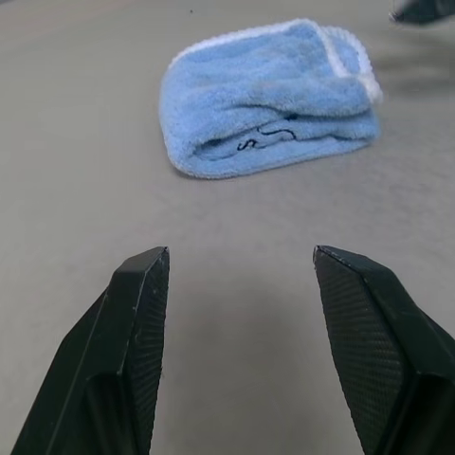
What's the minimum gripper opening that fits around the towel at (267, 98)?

around 133 mm

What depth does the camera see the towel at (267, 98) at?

around 210 mm

